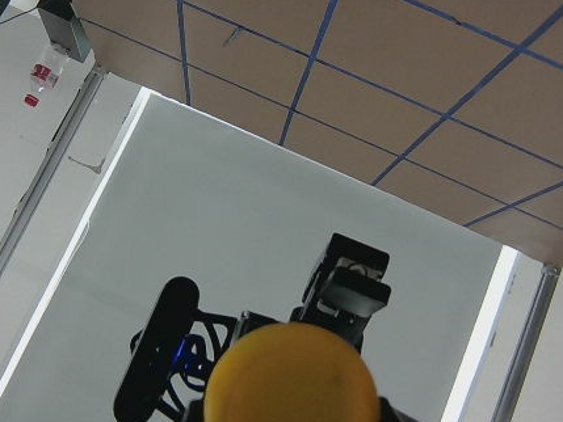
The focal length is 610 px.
Estimate depth: pixel (211, 194).
8.3 feet
Distance from pixel (553, 101) to the cap near (293, 413)?
2.7 feet
How long would a straight line from pixel (88, 97) to pixel (189, 402) be?
4.4 feet
Tell me the distance from the camera to pixel (189, 402).
0.5 feet
please estimate depth for the cap near (293, 413)
0.5 feet
How far is pixel (553, 101) from where the picture was taken?
2.8 feet
